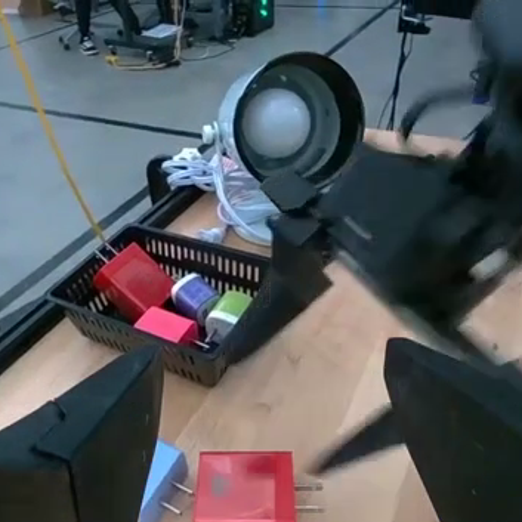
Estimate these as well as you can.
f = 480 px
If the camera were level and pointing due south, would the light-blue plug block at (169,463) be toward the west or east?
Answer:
east
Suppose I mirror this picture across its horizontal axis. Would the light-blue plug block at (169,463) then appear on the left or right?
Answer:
left
